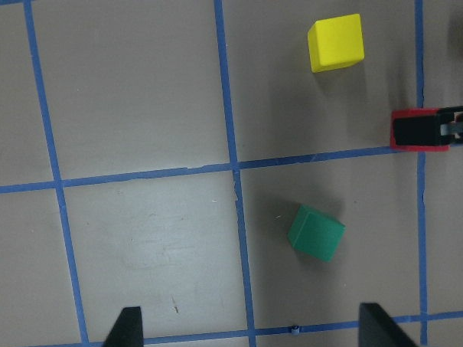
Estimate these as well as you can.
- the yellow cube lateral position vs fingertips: 11cm right
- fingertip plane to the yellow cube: 26cm
